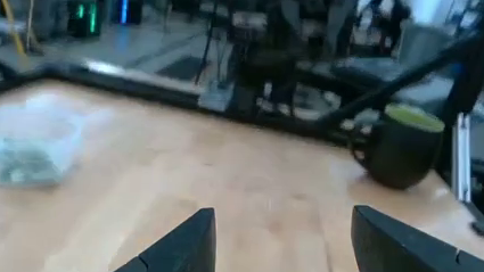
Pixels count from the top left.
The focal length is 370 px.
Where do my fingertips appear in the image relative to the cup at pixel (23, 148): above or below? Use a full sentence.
In the image, the fingertips are below the cup at pixel (23, 148).
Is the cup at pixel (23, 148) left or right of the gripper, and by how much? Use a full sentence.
Lining my fingers up with the cup at pixel (23, 148) takes a sideways move of 8.6 inches to the left.
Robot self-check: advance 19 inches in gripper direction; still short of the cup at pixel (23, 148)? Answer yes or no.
no
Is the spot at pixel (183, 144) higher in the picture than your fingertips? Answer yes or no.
Yes.
